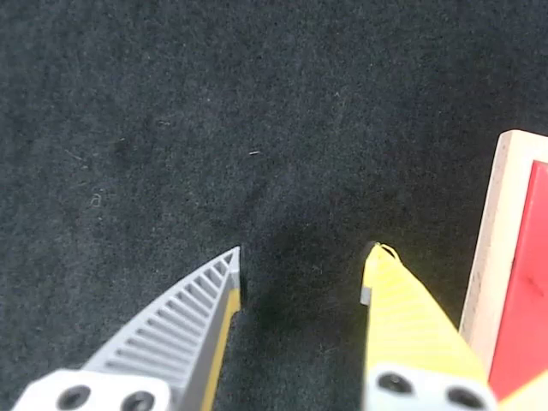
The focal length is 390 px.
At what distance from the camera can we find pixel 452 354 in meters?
0.084

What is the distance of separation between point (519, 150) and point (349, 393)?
0.114m

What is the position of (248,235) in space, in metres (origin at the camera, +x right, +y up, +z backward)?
(-0.006, -0.014, -0.150)

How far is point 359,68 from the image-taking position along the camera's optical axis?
0.157 meters

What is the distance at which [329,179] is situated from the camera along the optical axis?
6.03 inches

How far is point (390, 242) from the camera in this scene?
15.2cm

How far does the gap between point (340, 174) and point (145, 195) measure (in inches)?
2.99

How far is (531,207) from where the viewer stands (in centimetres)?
14.9

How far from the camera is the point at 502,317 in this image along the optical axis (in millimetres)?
146

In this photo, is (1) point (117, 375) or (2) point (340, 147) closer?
(1) point (117, 375)

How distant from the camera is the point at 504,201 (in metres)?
0.150

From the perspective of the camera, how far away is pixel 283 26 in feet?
0.514

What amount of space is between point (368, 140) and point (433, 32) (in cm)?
5.2

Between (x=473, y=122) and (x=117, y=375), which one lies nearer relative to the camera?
(x=117, y=375)

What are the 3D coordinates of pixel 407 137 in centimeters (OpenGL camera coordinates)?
(5.7, 2.5, -15.6)

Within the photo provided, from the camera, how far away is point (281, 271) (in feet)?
0.490

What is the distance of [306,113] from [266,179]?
0.031m

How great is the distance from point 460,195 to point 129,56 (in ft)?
0.463

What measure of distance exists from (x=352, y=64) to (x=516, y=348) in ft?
0.410

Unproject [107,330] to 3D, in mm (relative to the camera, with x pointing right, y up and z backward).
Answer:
(-58, -48, -145)

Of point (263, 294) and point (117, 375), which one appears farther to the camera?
point (263, 294)
